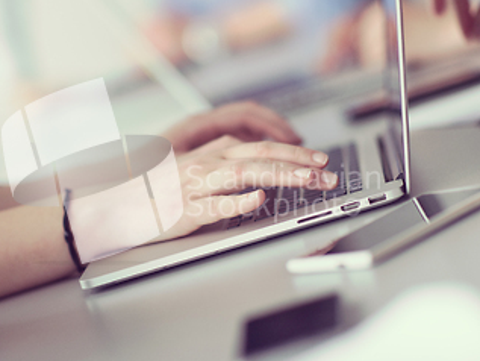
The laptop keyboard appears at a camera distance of forty-six centimetres.
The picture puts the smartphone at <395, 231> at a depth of thirty-eight centimetres.
